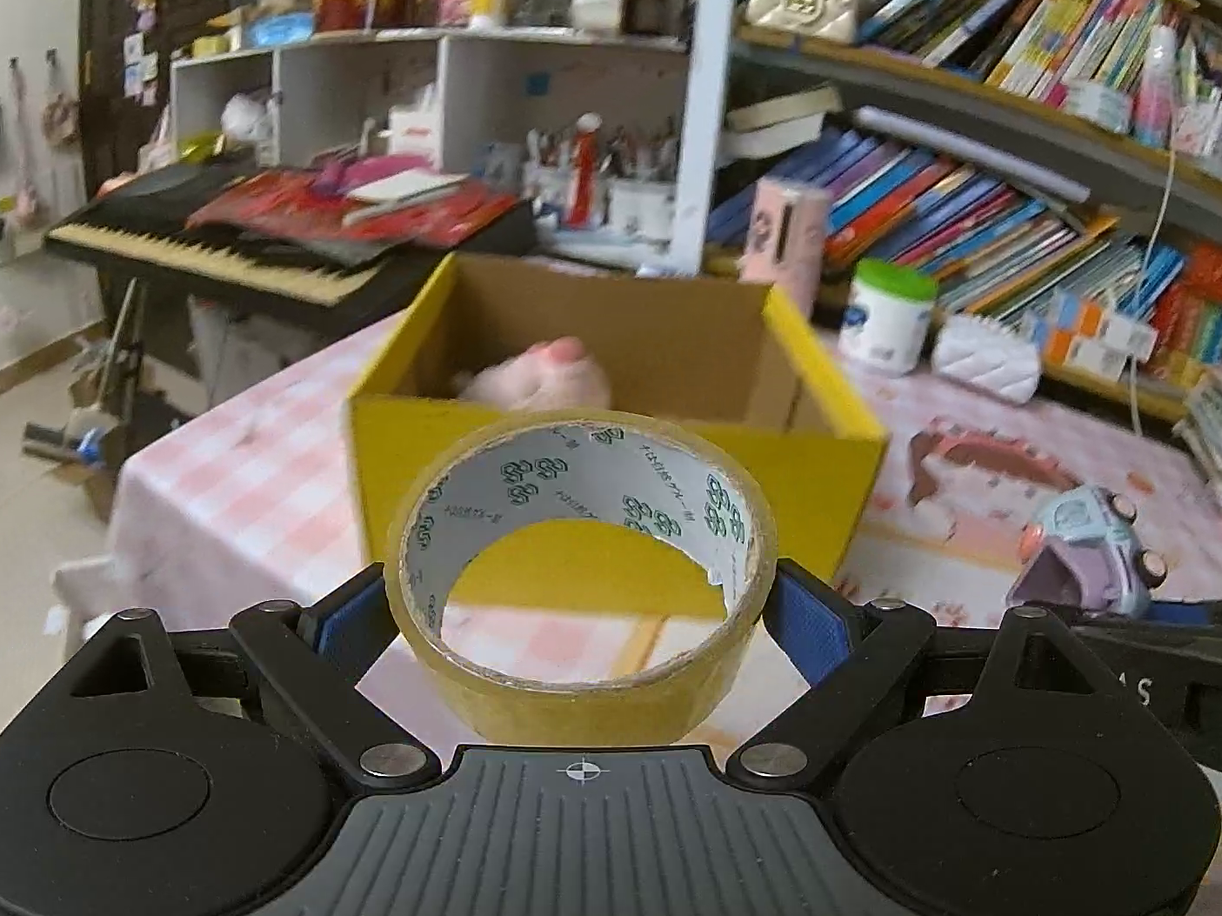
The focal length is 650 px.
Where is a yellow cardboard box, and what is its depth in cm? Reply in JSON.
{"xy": [811, 501], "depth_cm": 28.8}
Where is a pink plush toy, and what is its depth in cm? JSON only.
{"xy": [541, 377], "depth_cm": 40.1}
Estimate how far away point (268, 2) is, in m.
0.99
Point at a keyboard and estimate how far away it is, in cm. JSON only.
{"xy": [237, 256], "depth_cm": 74.4}
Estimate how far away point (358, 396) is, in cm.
27.0
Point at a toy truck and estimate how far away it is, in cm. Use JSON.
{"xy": [1093, 553], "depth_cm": 16.4}
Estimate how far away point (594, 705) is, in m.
0.10
